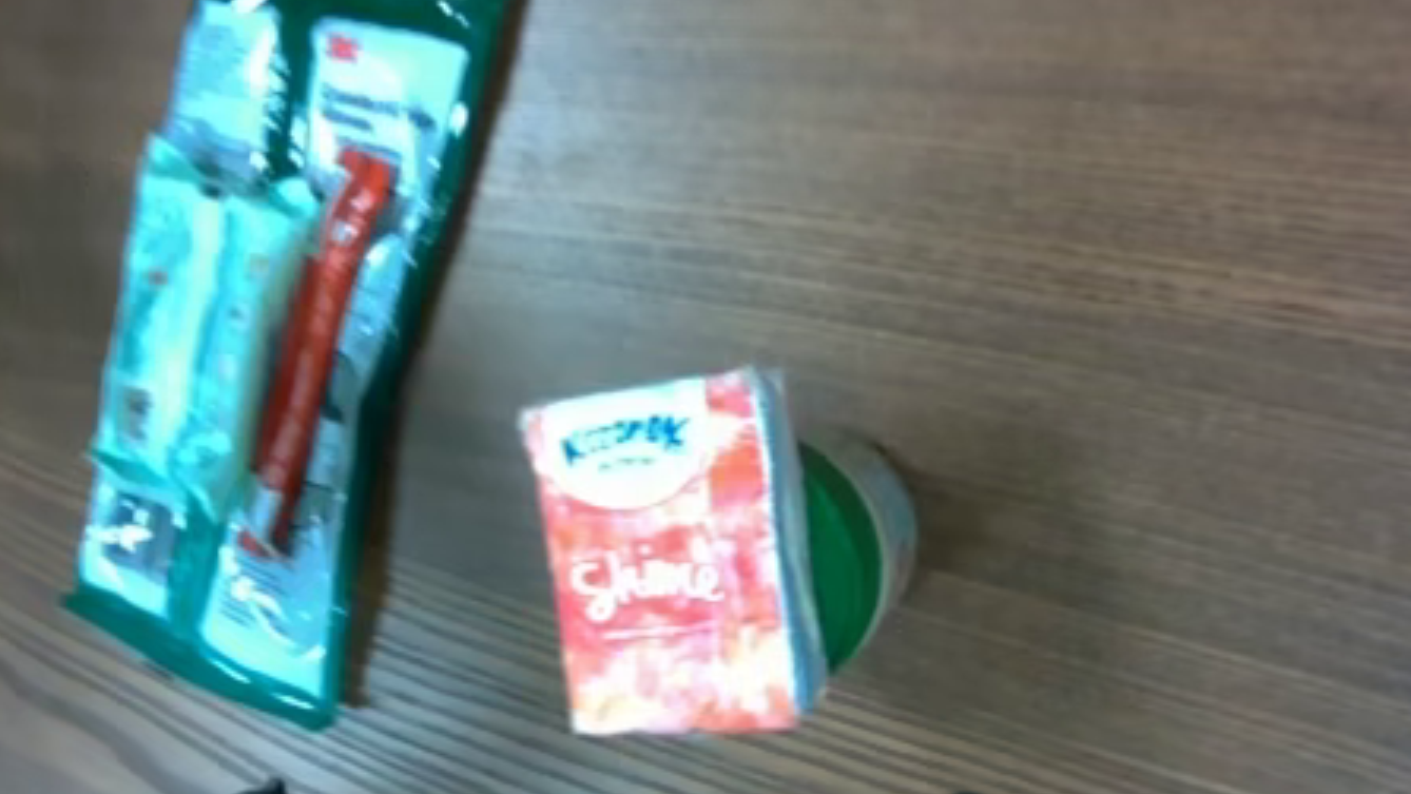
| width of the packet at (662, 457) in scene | 0.054 m |
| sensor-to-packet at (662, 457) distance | 0.210 m |
